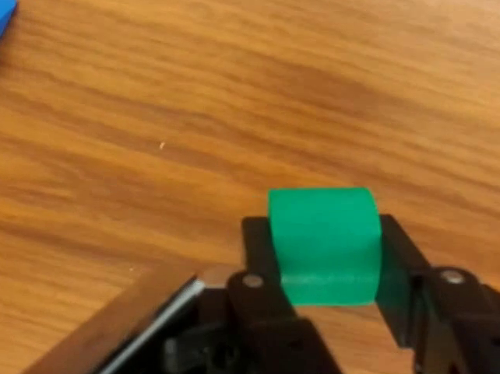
The green block has a width of 0.029 metres.
The green block appears at a camera distance of 0.154 metres.
